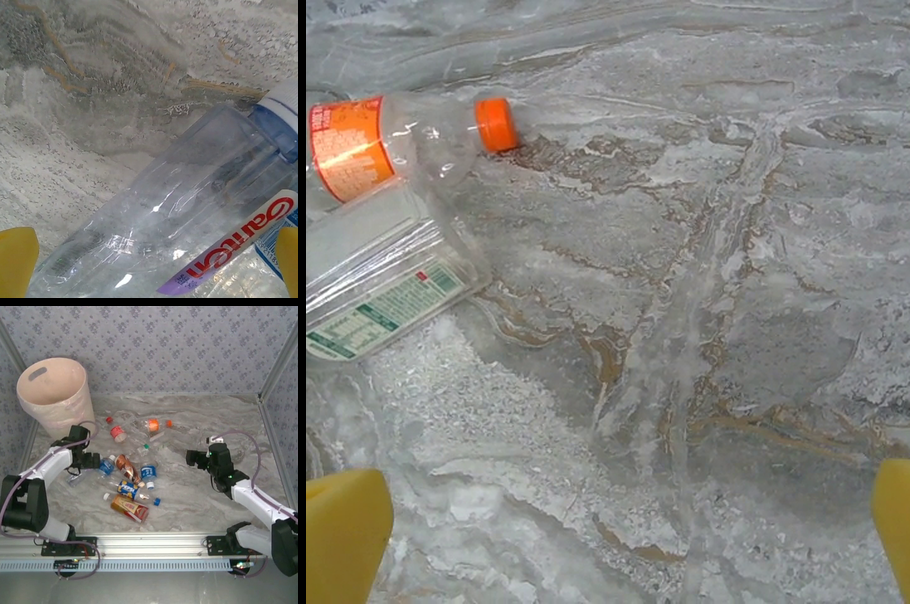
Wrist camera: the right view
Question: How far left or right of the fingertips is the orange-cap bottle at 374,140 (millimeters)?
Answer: Around 143 millimeters left.

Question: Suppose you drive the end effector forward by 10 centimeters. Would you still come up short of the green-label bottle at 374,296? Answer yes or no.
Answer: Yes

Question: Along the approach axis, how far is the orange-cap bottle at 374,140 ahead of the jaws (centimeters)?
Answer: Approximately 22.1 centimeters.

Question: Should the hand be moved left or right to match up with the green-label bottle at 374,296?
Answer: My answer: left.

